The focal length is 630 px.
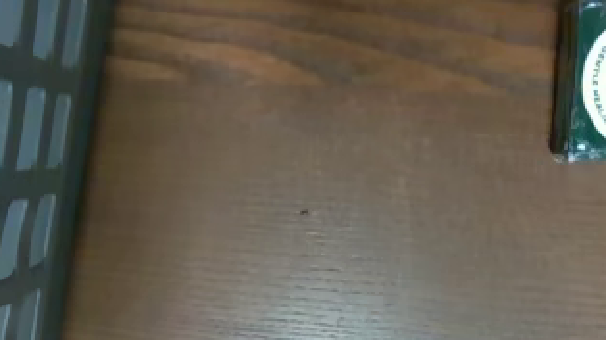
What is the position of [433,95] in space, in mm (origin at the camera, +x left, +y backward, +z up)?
(-55, -263, 31)

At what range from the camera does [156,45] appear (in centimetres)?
28.1

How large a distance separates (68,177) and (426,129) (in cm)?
15.1

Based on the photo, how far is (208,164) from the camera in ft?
0.91

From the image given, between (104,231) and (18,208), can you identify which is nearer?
(18,208)

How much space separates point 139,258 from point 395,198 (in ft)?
0.38

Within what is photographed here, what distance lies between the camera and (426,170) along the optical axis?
0.26 m

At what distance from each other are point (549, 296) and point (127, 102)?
200 mm

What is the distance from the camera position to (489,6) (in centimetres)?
26.0

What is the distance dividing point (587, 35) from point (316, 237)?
134mm

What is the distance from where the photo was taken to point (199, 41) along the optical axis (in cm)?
27.8

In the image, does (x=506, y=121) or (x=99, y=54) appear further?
(x=99, y=54)

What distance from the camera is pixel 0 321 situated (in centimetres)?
22.7

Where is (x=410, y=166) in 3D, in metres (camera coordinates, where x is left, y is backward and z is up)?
(-0.046, -0.264, 0.001)

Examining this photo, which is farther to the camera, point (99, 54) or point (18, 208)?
point (99, 54)

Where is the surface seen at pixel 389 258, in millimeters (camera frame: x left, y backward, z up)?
(-38, -265, -38)

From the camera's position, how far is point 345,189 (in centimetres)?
26.8

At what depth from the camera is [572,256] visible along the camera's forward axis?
25.4 cm

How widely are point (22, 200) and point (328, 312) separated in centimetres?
12.8

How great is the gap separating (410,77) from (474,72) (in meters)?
0.03

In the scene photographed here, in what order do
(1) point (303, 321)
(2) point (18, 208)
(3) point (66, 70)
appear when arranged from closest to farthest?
(2) point (18, 208), (3) point (66, 70), (1) point (303, 321)

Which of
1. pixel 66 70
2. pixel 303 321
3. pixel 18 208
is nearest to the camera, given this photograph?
pixel 18 208

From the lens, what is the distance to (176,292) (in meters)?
0.28
